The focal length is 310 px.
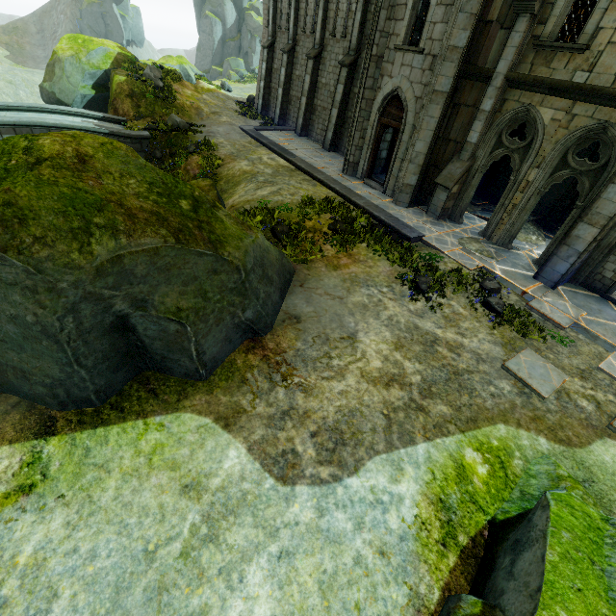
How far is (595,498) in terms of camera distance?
5348 mm

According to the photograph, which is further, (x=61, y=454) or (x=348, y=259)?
(x=348, y=259)

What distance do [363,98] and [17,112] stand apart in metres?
17.5

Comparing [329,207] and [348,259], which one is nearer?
[348,259]

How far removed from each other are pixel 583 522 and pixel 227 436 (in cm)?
530

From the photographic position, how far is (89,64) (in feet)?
62.3

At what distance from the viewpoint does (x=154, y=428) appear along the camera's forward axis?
5.16m

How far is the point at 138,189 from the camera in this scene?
573cm

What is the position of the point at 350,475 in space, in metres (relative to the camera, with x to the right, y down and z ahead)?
(0.70, 2.73, 5.01)

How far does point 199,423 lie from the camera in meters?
5.33

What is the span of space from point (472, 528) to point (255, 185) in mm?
13316

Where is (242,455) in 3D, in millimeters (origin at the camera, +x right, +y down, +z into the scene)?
(-1075, 2410, 5023)

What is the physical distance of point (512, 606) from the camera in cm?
359

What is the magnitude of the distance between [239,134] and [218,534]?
69.3 ft

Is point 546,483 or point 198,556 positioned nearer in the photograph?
point 198,556

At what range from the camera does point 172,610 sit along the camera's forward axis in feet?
11.8

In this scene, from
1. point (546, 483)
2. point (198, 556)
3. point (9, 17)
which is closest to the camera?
point (198, 556)

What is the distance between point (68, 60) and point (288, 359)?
2430 centimetres

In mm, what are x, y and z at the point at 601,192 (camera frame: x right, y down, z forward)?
(7910, -3130, 8312)

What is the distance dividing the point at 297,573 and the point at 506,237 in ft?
39.3

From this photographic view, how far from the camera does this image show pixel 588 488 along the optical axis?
5.43 m

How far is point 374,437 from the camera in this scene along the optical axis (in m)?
5.57

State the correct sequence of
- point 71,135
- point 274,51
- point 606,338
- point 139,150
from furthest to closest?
point 274,51 → point 139,150 → point 606,338 → point 71,135
